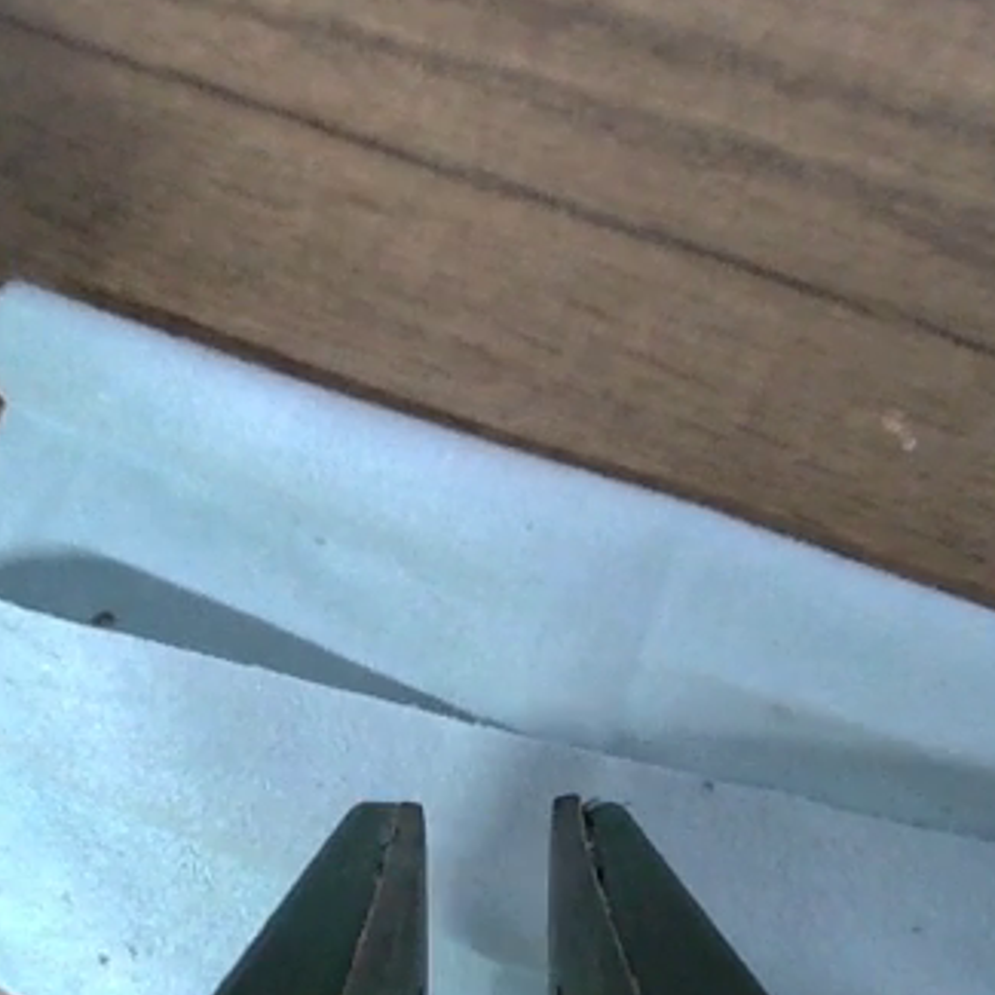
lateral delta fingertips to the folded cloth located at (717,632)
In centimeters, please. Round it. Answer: 2 centimeters right
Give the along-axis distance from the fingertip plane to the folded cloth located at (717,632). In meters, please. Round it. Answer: About 0.02 meters
